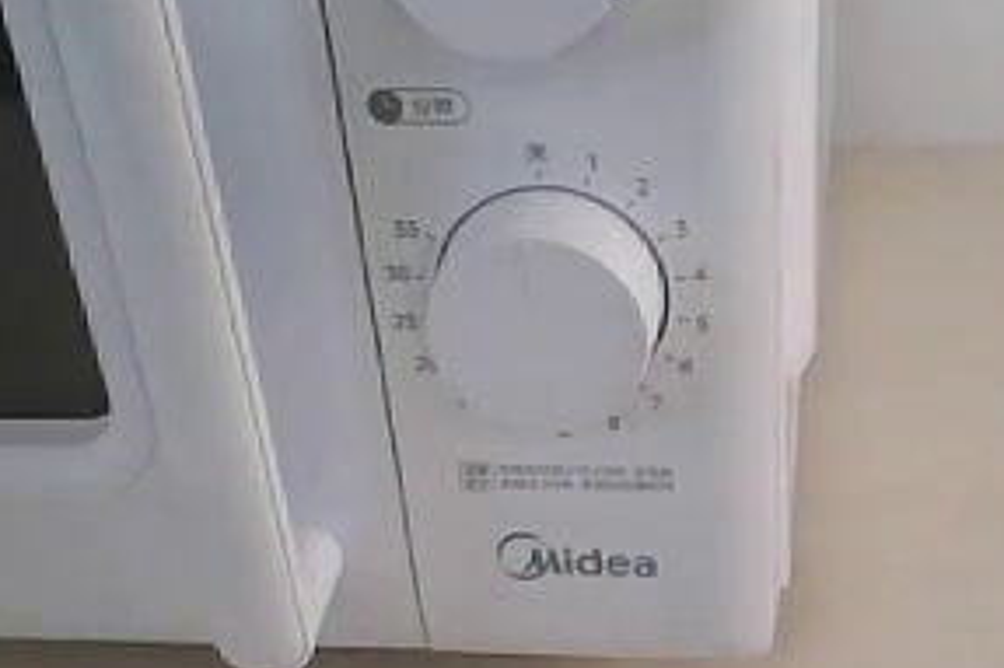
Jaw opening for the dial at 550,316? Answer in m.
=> 0.044
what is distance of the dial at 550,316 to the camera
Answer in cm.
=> 32.7
